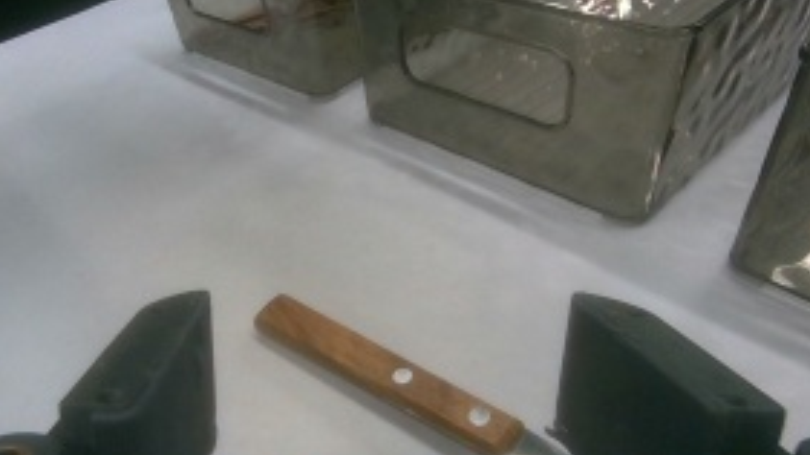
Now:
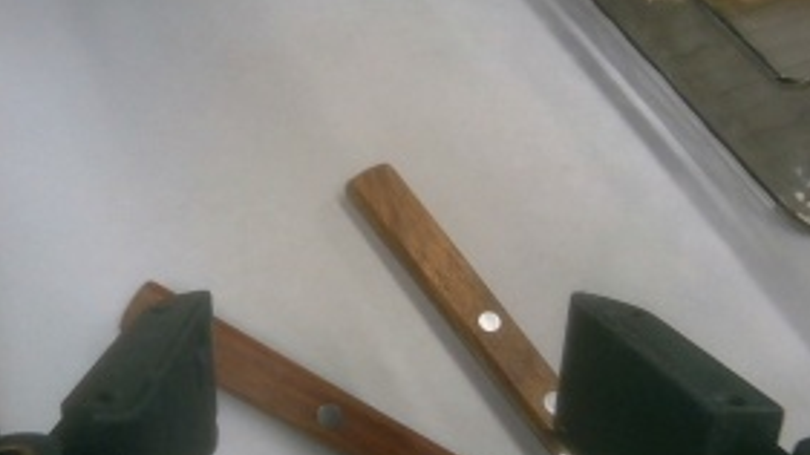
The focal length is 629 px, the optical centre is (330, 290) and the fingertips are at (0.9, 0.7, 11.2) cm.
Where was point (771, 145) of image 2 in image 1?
[577, 176]
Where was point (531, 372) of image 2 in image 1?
[450, 400]
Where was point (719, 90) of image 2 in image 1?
[523, 156]
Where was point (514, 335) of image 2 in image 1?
[427, 378]
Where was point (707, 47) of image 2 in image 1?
[497, 130]
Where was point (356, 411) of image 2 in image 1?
out of view
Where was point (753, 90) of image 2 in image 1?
[543, 145]
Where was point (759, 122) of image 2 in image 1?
[559, 164]
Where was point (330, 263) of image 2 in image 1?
[259, 387]
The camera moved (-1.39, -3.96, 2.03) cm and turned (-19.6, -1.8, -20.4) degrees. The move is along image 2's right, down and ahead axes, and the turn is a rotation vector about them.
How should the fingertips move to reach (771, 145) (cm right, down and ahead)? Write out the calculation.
Same point in image 1: (577, 176)
Lens distortion: small
Without the rotation = (577, 176) rotated by (19.6, 1.8, 20.4) degrees = (695, 46)
Disparity in y = 46 − 145 = -99 px
Pixels from centre = 46 − 290 = -244 px
Depth = (focal length × move down − pixels from centre × move ahead) ÷ disparity = (629 × (-3.96) − (-244) × 2.03) ÷ (-99) = (-2490.84 − (-495.32)) ÷ (-99) = -1995.52 ÷ (-99) = 20.2 cm
Right of the camera = (x − centre x) × depth ÷ focal length = (771 − 330) × 20.2 ÷ 629 = 14.2 cm
Down from the camera = (y − centre y) × depth ÷ focal length = (145 − 290) × 20.2 ÷ 629 = -4.7 cm
From the fingertips = (right, down, depth) − fingertips = (14.2, -4.7, 20.2) − (0.9, 0.7, 11.2) = (13.3, -5.4, 9.0) cm
Between the fingers? no
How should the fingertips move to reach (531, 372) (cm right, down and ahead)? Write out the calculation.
Same point in image 1: (450, 400)
Lens distortion: small
Without the rotation = (450, 400) rotated by (19.6, 1.8, 20.4) degrees = (461, 226)
Disparity in y = 226 − 372 = -146 px
Pixels from centre = 226 − 290 = -64 px
Depth = (focal length × move down − pixels from centre × move ahead) ÷ disparity = (629 × (-3.96) − (-64) × 2.03) ÷ (-146) = (-2490.84 − (-129.92)) ÷ (-146) = -2360.92 ÷ (-146) = 16.2 cm
Right of the camera = (x − centre x) × depth ÷ focal length = (531 − 330) × 16.2 ÷ 629 = 5.2 cm
Down from the camera = (y − centre y) × depth ÷ focal length = (372 − 290) × 16.2 ÷ 629 = 2.1 cm
From the fingertips = (right, down, depth) − fingertips = (5.2, 2.1, 16.2) − (0.9, 0.7, 11.2) = (4.3, 1.4, 5.0) cm
Between the fingers? no
